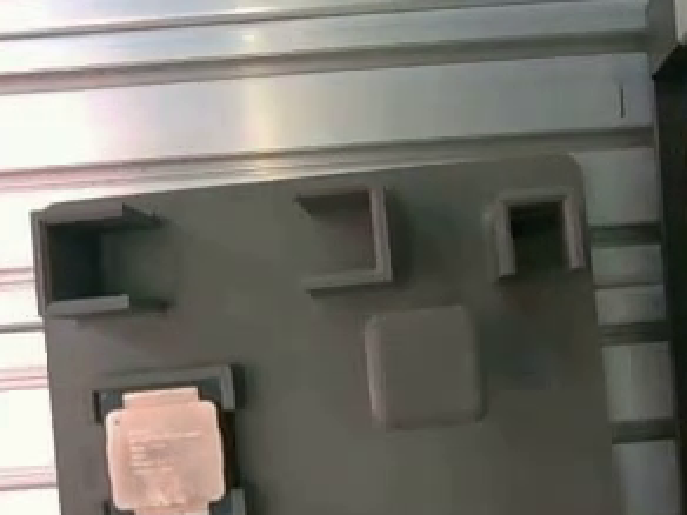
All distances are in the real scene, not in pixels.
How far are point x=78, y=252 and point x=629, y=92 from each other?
22.6 centimeters
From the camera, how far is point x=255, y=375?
37.2 centimeters
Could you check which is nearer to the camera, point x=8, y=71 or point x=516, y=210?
point x=516, y=210
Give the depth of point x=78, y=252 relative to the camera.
36.9 centimeters
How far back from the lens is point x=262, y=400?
37.1 centimeters
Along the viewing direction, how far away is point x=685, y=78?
35.1 centimeters
